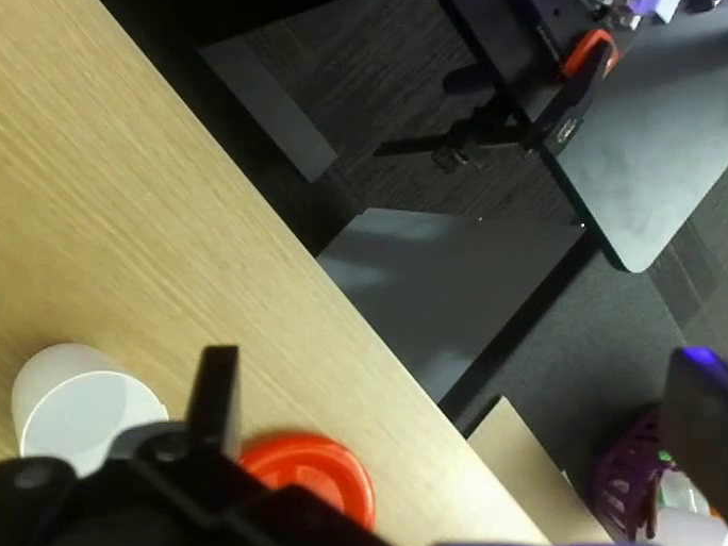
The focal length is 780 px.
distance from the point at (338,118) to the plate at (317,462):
86.8 cm
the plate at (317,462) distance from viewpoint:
54.1 cm
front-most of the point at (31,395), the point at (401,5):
the point at (31,395)
